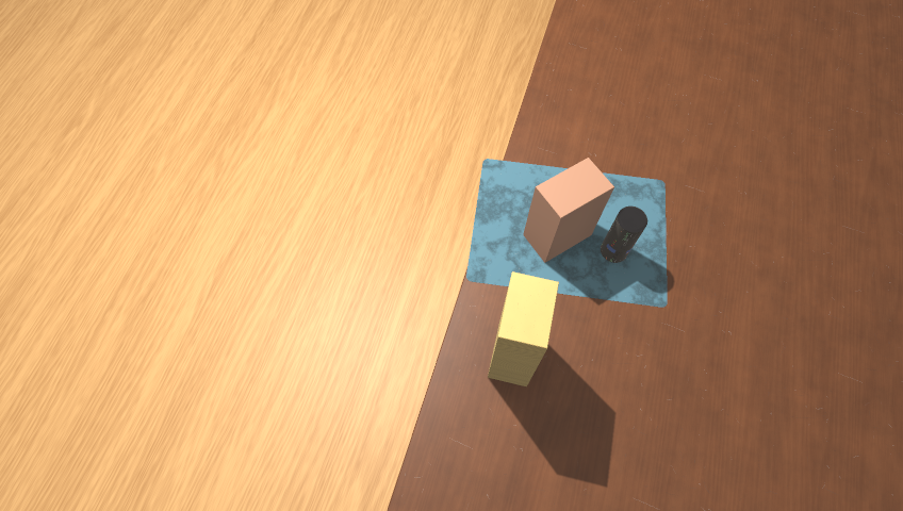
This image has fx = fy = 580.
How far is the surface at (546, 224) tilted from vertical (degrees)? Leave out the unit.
0
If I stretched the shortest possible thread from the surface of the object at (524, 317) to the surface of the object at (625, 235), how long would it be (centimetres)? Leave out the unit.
20
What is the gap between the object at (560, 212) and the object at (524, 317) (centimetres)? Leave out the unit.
14
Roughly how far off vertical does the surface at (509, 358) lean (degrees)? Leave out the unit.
0
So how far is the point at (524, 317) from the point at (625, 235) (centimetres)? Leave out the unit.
31
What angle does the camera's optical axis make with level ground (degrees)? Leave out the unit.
64
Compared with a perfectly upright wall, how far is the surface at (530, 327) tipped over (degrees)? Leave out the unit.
90
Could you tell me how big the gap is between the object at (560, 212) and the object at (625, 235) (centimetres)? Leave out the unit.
3
